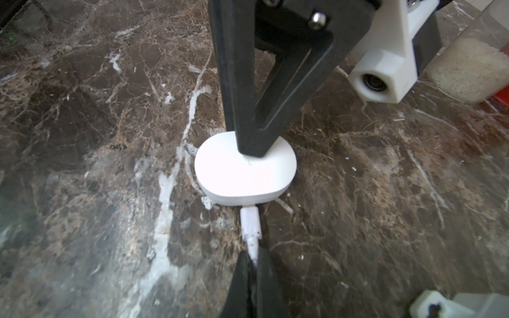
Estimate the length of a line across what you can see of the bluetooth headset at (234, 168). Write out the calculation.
True size ≈ 5.8 cm
Opposite edges: (194, 168), (296, 168)
Size in the image = 296 − 194 = 102 px
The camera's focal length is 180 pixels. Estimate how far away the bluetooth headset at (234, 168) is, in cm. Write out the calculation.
Depth = focal length × true size ÷ size in the image = 180 × 5.8 ÷ 102 = 10.2 cm
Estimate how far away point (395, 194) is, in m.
0.130
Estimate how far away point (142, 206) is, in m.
0.108
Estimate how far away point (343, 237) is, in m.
0.112
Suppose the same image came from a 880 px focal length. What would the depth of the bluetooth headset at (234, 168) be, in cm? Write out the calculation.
Depth = focal length × true size ÷ size in the image = 880 × 5.8 ÷ 102 = 50.0 cm
